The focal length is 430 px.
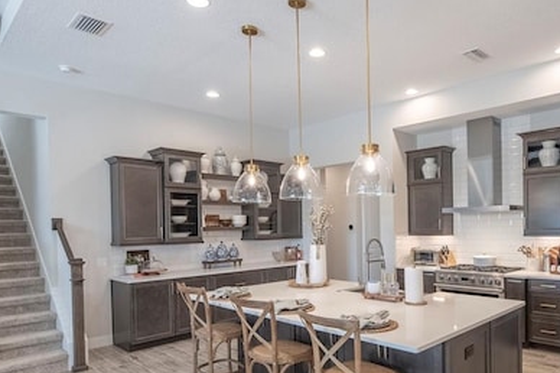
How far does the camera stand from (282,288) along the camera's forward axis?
3.96 metres

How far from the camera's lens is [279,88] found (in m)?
5.37

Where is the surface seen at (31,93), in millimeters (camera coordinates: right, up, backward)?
(-2708, 1016, -5321)

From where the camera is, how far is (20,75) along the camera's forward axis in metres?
5.27

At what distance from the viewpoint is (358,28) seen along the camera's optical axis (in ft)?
11.8

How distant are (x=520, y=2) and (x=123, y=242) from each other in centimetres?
486

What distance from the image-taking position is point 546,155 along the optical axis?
4399 mm

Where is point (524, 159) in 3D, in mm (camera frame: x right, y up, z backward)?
(2842, 316, -4598)

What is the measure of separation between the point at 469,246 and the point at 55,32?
5095 mm

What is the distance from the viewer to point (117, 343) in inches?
214

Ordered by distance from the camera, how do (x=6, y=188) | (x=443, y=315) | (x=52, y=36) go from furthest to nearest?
1. (x=6, y=188)
2. (x=52, y=36)
3. (x=443, y=315)

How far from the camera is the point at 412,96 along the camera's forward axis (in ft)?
17.9

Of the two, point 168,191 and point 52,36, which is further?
point 168,191

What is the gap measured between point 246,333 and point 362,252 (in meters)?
4.95

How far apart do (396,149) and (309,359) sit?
12.2ft

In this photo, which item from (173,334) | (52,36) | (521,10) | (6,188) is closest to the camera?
(521,10)

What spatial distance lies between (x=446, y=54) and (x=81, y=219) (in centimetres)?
454

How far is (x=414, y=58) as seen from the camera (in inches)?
164

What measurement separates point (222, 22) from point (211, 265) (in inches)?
145

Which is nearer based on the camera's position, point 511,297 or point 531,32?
point 531,32

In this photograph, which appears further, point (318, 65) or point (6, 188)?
point (6, 188)

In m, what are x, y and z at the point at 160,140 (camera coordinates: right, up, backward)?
(-1.57, 0.60, -6.21)

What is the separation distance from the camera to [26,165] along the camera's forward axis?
6514 mm
